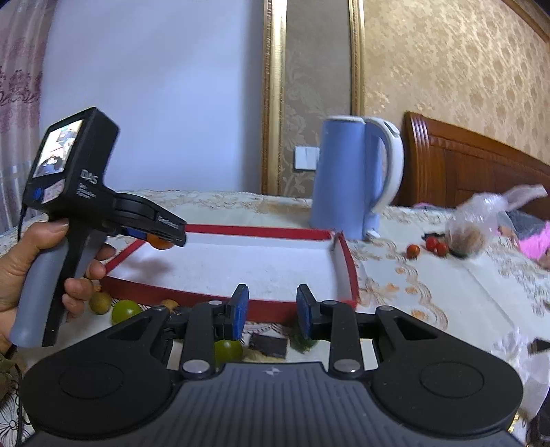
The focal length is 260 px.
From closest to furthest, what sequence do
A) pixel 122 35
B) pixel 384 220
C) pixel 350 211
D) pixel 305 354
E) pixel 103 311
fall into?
pixel 305 354, pixel 103 311, pixel 350 211, pixel 384 220, pixel 122 35

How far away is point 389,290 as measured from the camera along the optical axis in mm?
320

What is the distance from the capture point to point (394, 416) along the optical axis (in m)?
0.038

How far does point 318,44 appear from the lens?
0.845 metres

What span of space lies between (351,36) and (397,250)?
0.947m

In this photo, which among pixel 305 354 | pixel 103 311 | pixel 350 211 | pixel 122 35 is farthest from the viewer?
pixel 122 35

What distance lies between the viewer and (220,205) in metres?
0.674

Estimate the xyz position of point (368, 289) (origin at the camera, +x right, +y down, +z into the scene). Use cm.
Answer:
(13.0, 8.1, 32.4)

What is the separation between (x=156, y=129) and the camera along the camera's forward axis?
1010mm

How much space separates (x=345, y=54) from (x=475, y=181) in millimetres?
903

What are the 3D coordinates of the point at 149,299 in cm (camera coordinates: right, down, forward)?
(-14.3, 8.2, 26.8)

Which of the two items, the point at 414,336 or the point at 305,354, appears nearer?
the point at 414,336

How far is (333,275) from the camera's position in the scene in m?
0.355

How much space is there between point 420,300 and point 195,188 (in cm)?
101.7

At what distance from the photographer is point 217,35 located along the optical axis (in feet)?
2.874

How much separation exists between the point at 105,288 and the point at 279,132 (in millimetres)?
851

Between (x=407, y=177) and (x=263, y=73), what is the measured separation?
2.496 ft

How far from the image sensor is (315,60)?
2.852ft

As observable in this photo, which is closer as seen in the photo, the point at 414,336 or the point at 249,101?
the point at 414,336

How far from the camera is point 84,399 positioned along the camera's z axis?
0.117 ft

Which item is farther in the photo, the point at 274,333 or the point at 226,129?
the point at 226,129

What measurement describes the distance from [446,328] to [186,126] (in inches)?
44.28

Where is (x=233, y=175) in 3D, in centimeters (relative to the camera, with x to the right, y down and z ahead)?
(-17.0, -23.6, 109.8)
